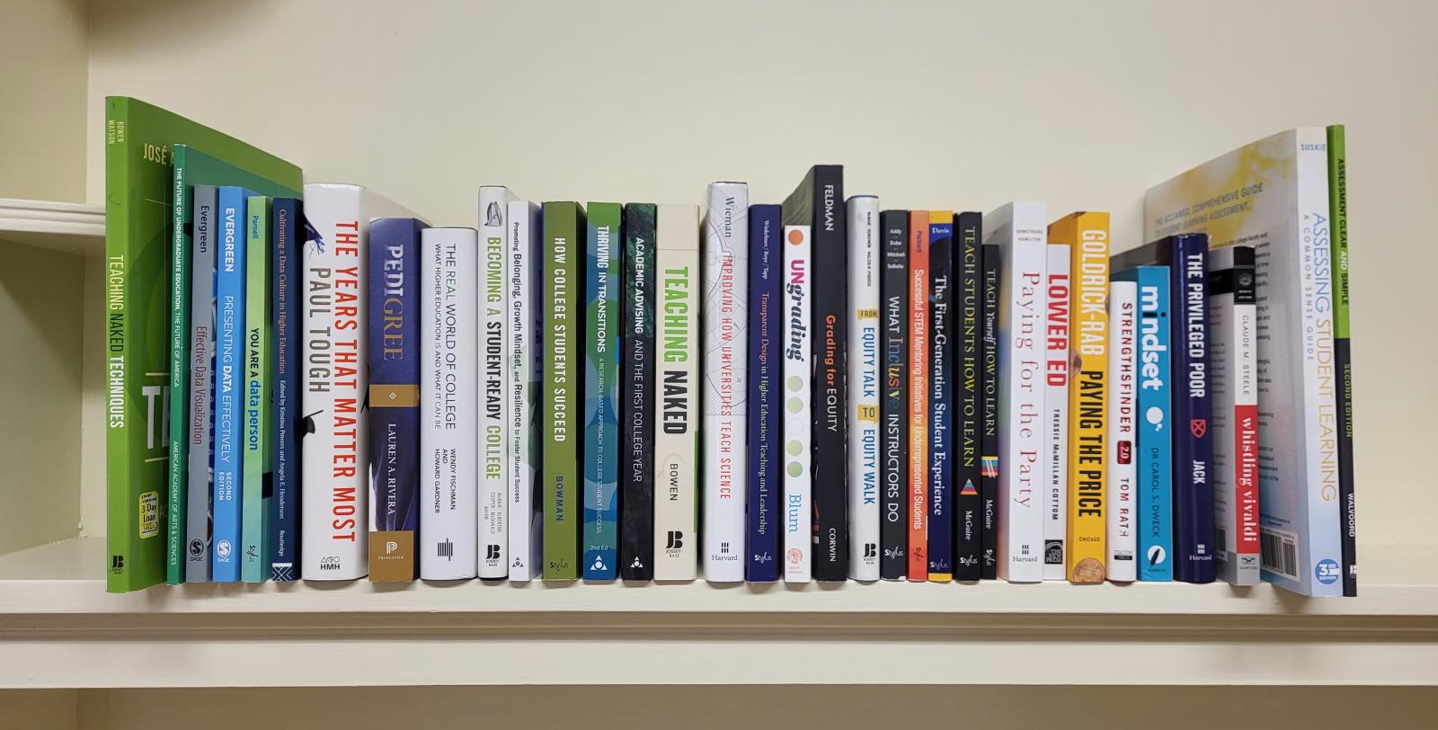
Measured along its longest side, the row of books at (740,384) is about 29.1 in.
Measured along its longest side, the large book leaning at end at (148,329) is about 11.0 in.
Measured along its longest side, the light blue book spine at (227,384) is about 9.2 in.
